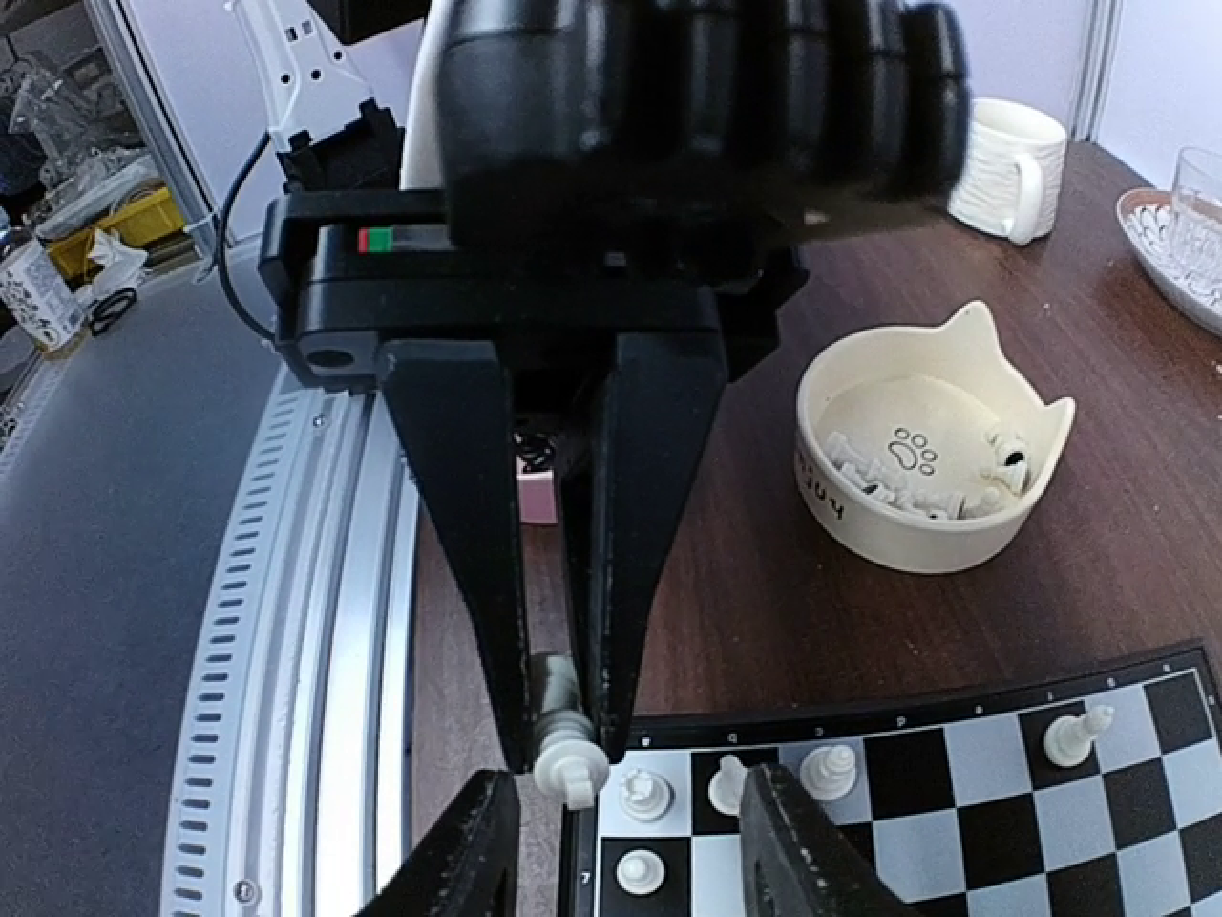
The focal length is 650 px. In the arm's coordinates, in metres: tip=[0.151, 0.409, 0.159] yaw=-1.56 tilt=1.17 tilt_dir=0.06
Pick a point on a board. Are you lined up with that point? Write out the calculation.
Board: pixel (969, 826)
Where the gripper would land if it went straight down: (679, 879)
Gap right in the picture ≈ 0.103 m
Gap up in the picture ≈ 0.003 m
Picture right, in the arm's axes = (cos(yaw), sin(yaw)) = (cos(-1.56), sin(-1.56)) = (0.011, -1.000)
Picture up, in the arm's axes = (-sin(yaw), cos(yaw)) = (1.000, 0.011)
Move = gap right * picture right + gap up * picture up = 0.103 * (0.011, -1.000) + 0.003 * (1.000, 0.011) = (0.004, -0.103) m
New position = tip + move = (0.151, 0.409) + (0.004, -0.103) = (0.155, 0.306) m
Length of the move = sqrt(0.004^2 + (-0.103)^2) = 0.103 m
Lined up (within 0.02 m)? 0.103 >= 0.02, so no
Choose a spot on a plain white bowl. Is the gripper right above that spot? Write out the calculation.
Plain white bowl: pixel (919, 396)
Where the gripper would land if it went straight down: (679, 879)
Gap right in the picture ≈ 0.140 m
Gap up in the picture ≈ 0.211 m
Picture right, in the arm's axes = (cos(yaw), sin(yaw)) = (cos(-1.56), sin(-1.56)) = (0.011, -1.000)
Picture up, in the arm's axes = (-sin(yaw), cos(yaw)) = (1.000, 0.011)
Move = gap right * picture right + gap up * picture up = 0.140 * (0.011, -1.000) + 0.211 * (1.000, 0.011) = (0.213, -0.138) m
New position = tip + move = (0.151, 0.409) + (0.213, -0.138) = (0.364, 0.271) m
Length of the move = sqrt(0.213^2 + (-0.138)^2) = 0.254 m
Lined up (within 0.02 m)? 0.254 >= 0.02, so no
